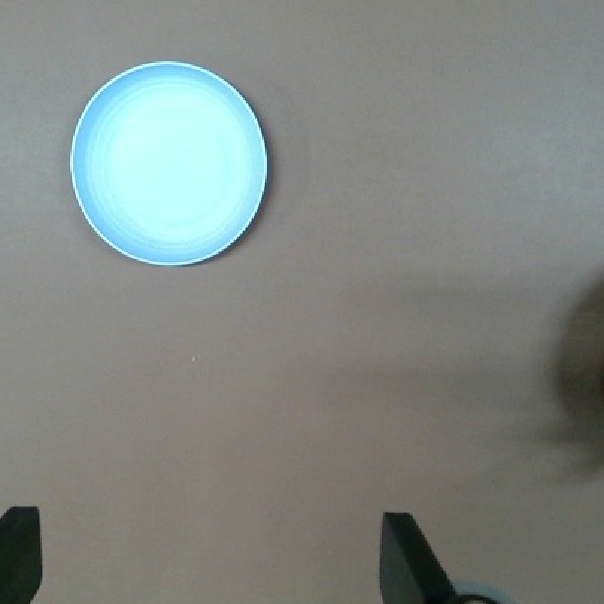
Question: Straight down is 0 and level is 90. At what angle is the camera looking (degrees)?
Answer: 9

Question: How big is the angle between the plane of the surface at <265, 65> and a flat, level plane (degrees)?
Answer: 0

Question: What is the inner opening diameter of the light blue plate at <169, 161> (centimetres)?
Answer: 18.5

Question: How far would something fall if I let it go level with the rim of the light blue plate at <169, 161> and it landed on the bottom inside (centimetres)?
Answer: 1.5

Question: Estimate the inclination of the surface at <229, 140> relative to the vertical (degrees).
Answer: 79

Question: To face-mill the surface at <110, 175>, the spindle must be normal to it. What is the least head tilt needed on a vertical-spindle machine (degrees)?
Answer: 13

